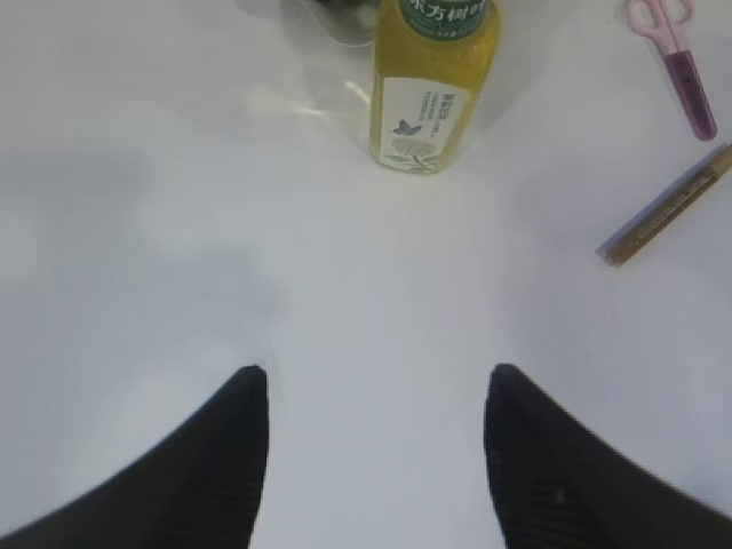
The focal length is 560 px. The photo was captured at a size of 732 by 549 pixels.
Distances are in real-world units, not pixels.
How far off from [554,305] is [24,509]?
35.2 cm

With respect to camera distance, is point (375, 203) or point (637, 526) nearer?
point (637, 526)

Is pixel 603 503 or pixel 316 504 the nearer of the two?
pixel 603 503

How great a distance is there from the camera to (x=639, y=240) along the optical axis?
1.225ft

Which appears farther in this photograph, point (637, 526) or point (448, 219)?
point (448, 219)

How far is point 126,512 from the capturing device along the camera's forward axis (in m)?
0.07

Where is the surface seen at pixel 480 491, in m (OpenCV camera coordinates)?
(0.071, 0.145, 0.349)

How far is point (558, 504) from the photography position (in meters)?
0.08

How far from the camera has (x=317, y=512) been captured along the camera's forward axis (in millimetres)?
345

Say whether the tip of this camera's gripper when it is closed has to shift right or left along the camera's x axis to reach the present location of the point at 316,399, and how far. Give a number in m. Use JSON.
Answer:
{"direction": "left", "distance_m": 0.034}

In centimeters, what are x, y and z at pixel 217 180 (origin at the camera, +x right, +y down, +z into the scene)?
(-10.1, -5.2, 38.5)

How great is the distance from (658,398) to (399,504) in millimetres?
178

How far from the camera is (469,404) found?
0.36 metres

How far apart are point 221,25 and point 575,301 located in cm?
31.4

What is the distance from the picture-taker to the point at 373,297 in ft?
1.22

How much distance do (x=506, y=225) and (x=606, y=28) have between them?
0.17m

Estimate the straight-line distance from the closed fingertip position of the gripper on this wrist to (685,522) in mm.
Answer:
65

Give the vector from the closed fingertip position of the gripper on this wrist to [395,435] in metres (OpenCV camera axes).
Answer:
(0.016, 0.081, 0.234)

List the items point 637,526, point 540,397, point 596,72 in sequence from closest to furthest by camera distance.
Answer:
1. point 637,526
2. point 540,397
3. point 596,72

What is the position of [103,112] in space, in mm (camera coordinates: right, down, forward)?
(-182, -100, 393)

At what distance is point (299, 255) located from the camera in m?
0.38

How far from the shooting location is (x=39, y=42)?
402mm

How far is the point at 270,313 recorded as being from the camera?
368 mm

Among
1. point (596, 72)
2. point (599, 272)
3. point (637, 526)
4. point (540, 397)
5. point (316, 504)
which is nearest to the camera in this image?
point (637, 526)

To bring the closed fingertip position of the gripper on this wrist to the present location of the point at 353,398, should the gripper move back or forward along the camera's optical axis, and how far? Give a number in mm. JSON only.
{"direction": "forward", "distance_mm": 238}

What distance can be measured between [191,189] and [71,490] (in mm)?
201

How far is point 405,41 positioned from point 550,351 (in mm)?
219
